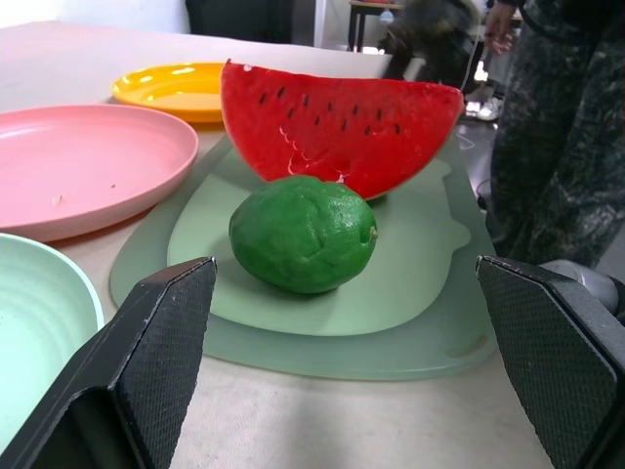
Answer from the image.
| green fruit pixel | 304,234 |
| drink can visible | False. |
